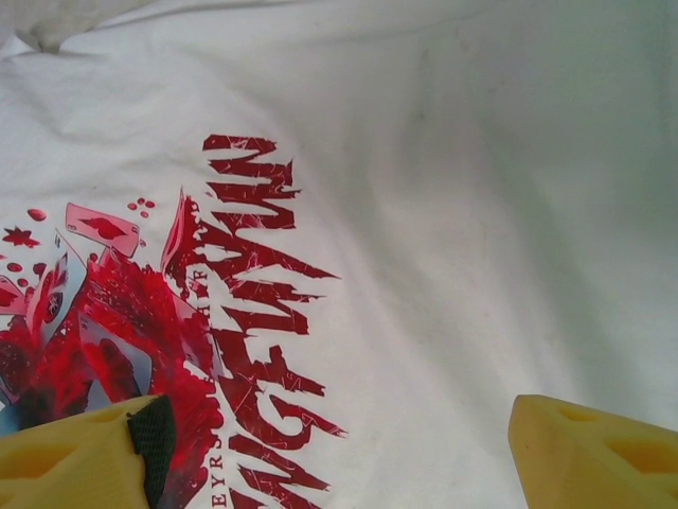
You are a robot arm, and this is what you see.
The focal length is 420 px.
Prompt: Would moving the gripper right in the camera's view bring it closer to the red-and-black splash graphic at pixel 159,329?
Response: No.

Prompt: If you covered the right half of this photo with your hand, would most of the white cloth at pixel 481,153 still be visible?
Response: No.

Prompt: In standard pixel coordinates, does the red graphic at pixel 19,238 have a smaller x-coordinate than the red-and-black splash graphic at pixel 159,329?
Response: Yes.

